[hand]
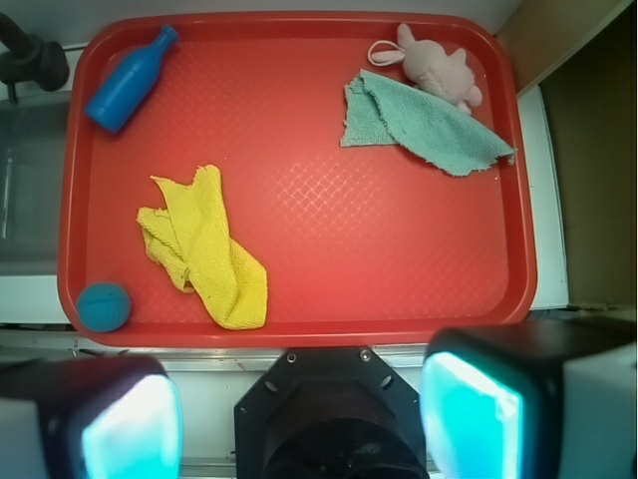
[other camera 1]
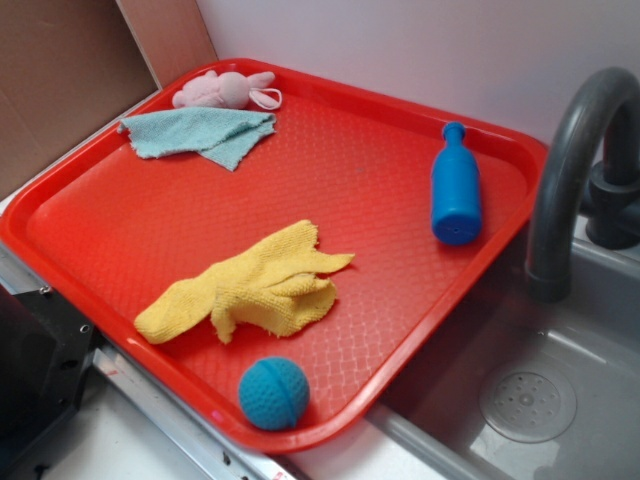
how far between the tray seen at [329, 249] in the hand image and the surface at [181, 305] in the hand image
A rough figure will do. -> 5 inches
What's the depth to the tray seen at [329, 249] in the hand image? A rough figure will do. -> 12 inches
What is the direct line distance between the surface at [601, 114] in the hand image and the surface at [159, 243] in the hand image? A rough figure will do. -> 15 inches
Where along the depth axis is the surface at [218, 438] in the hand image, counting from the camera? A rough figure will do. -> 11 inches
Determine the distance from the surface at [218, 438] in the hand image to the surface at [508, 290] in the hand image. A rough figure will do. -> 12 inches
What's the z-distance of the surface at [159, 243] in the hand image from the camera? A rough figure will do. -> 11 inches
